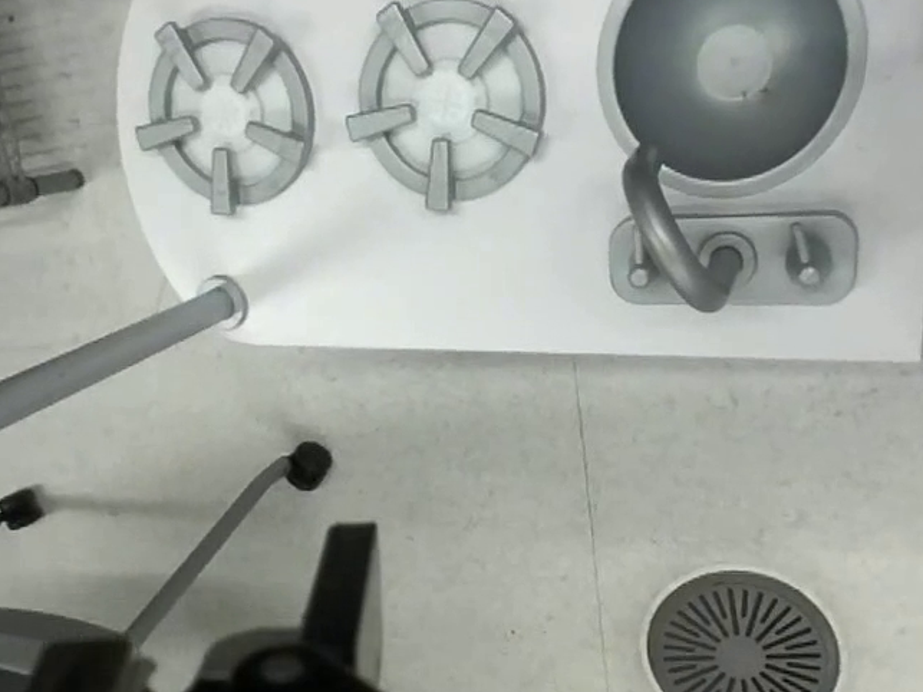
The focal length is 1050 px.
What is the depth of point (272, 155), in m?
0.773
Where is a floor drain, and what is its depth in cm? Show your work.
Location: (742, 652)
Edge pixels: (645, 643), (838, 662)
Apparent span = sqrt((838 - 645)**2 + (662 - 643)**2) = 194 px
Physical span ~ 23.2 cm
Depth = focal length * physical span / apparent span = 1050 * 23.2 / 194 = 125.6 cm
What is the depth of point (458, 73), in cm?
71.0
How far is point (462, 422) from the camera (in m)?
1.335
